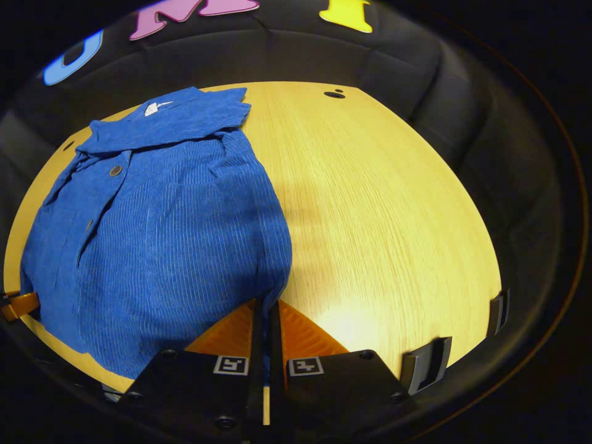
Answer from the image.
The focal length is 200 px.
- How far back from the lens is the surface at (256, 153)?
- 232 mm
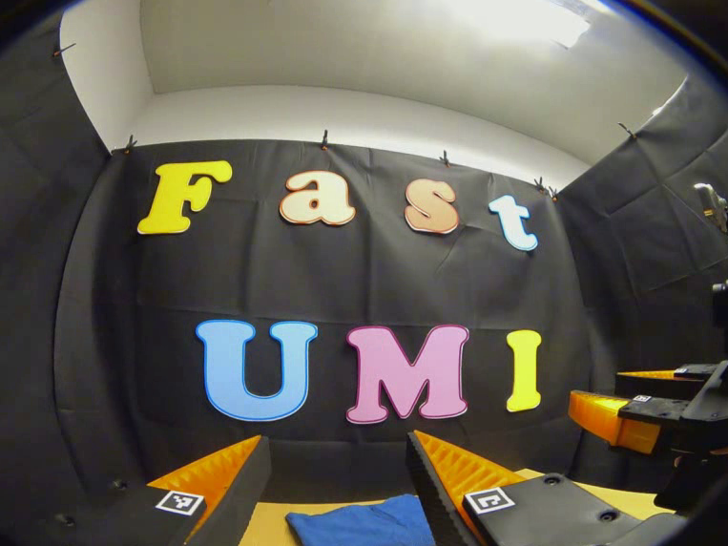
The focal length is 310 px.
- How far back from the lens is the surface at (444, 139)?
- 1507 mm
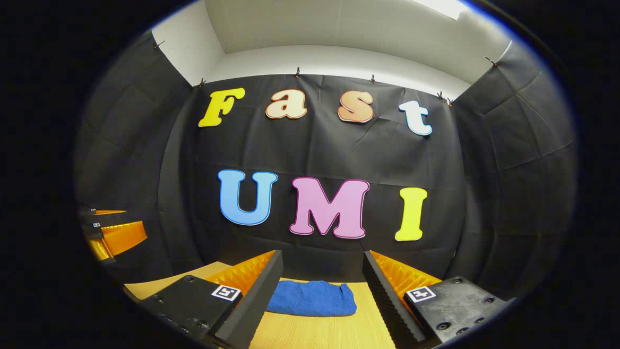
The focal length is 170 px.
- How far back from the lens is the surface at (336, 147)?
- 802 mm
